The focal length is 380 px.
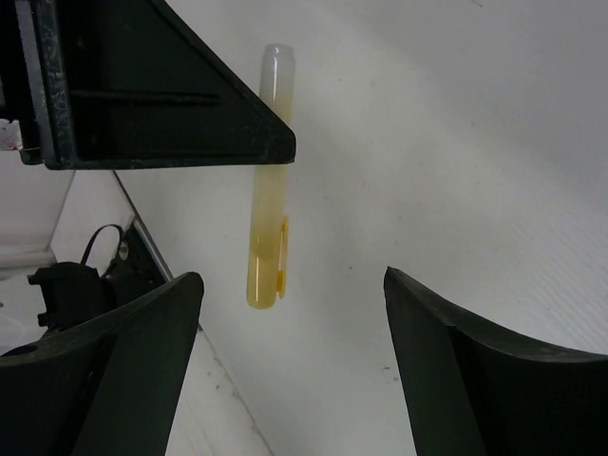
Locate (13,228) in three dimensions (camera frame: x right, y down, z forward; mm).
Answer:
(-540, -4, 686)

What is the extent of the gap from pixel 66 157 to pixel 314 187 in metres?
0.245

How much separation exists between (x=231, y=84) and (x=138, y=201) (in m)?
0.455

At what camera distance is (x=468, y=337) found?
0.080 m

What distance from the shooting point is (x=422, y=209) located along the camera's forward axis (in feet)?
0.936

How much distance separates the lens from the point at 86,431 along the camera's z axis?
0.072 meters

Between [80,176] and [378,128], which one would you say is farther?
[80,176]

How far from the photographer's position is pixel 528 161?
24.1 cm

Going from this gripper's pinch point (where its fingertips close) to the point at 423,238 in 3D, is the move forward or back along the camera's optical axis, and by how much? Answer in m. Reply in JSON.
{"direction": "forward", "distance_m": 0.137}

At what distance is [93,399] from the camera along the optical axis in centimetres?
7.4

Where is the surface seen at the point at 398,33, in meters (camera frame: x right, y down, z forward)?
(0.072, -0.153, 0.290)

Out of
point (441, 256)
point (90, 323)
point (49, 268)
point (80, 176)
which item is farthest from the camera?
point (80, 176)

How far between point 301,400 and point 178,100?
0.321m

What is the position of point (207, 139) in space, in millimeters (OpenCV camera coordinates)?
(-36, -34, 139)

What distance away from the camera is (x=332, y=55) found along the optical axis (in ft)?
1.074

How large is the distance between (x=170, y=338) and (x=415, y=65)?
263 mm

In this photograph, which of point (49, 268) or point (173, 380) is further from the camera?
point (49, 268)

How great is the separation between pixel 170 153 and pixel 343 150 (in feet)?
0.694

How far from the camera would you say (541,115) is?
0.771ft

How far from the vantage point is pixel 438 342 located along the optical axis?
0.089 metres

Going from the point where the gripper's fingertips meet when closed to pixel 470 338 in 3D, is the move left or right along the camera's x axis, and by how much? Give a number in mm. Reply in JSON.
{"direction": "right", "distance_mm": 40}

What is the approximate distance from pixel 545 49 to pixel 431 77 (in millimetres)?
72

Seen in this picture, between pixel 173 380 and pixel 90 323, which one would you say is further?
pixel 173 380

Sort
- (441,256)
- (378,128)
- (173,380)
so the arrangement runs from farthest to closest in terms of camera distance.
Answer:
1. (378,128)
2. (441,256)
3. (173,380)

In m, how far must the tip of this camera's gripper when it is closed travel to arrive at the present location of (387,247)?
0.171

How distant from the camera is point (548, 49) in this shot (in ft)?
0.757

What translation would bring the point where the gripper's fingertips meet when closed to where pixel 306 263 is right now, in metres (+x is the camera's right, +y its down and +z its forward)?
(0.006, 0.012, 0.208)
